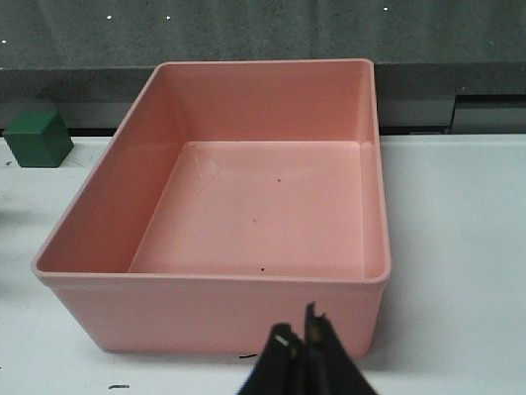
At what distance from the camera does the pink bin appear?
1: 505 millimetres 2: 1488 millimetres 3: 867 millimetres
Answer: 1
Find the true width of the pink bin.
1: 233 millimetres 2: 152 millimetres
Answer: 1
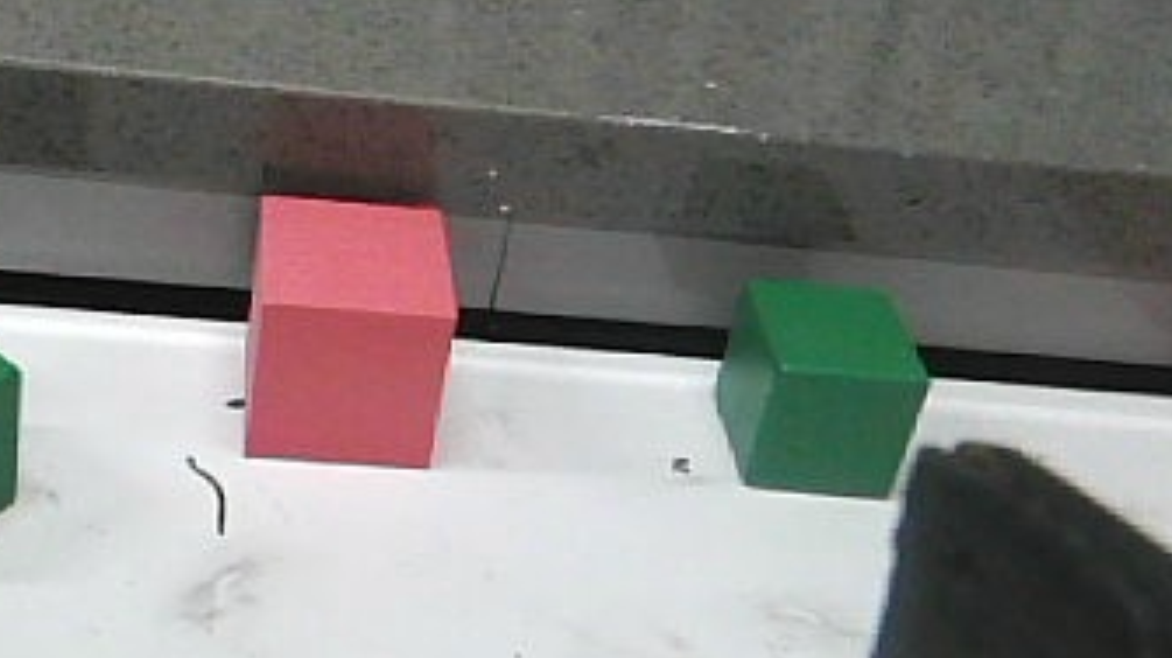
At what distance from the camera does the large pink cube at pixel 351,330 appear?
1: 179 millimetres 2: 871 millimetres 3: 514 millimetres 4: 304 millimetres
Answer: 3
Find the true width of the large pink cube at pixel 351,330.
1: 120 millimetres 2: 60 millimetres
Answer: 2
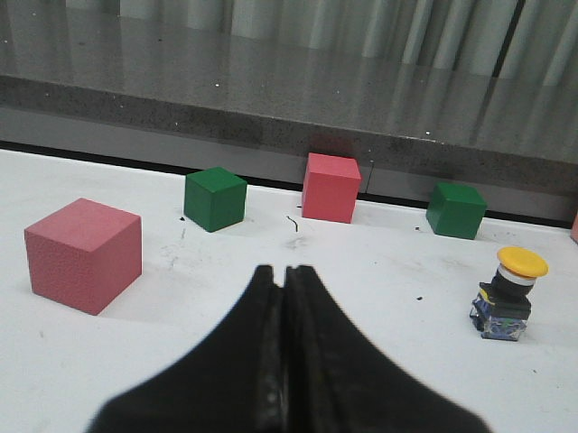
At what distance from the camera does the large pink cube at pixel 85,248 appear?
1: 319 millimetres 2: 162 millimetres 3: 228 millimetres 4: 116 millimetres
Answer: 1
